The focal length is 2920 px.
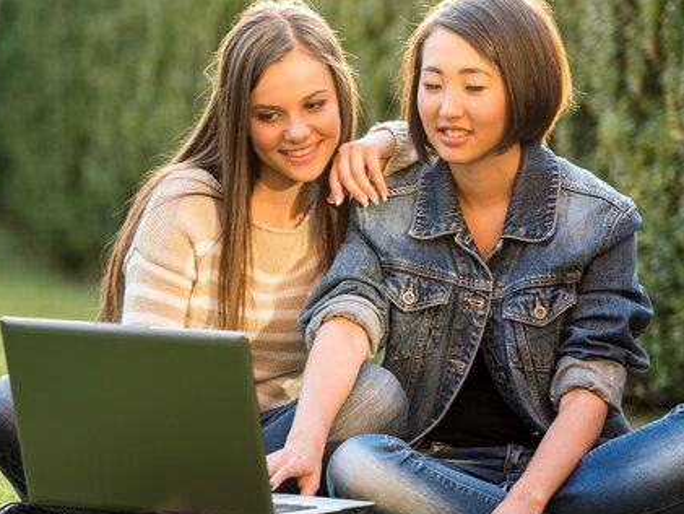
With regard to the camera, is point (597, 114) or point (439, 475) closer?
point (439, 475)

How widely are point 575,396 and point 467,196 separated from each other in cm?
76

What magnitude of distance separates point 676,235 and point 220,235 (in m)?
4.31

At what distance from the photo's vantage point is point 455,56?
6.78 m

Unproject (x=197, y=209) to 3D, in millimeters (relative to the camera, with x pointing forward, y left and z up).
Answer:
(7234, 358, 119)

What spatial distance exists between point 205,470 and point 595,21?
660 centimetres

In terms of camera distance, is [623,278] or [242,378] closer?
[242,378]

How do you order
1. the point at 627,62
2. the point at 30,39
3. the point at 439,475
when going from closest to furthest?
the point at 439,475 → the point at 627,62 → the point at 30,39

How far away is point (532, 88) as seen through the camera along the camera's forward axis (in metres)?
6.85

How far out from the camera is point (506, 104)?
22.5ft

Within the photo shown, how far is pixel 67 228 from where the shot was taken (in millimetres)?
27552

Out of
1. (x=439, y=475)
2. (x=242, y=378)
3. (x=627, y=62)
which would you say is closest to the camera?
(x=242, y=378)

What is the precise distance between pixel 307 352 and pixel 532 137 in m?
0.85

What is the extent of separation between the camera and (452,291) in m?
7.06

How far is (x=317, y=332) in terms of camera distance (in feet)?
22.6

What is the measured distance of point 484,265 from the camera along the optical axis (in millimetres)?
7024

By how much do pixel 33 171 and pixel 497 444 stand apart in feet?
75.4

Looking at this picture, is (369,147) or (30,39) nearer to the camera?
(369,147)

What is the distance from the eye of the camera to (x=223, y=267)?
7.23 meters

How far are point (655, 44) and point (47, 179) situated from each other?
17819mm

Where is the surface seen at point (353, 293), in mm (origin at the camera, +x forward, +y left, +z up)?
(6939, -27, -87)

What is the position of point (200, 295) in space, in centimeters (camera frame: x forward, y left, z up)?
(726, 35, -9)

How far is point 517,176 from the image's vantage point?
7.10 m
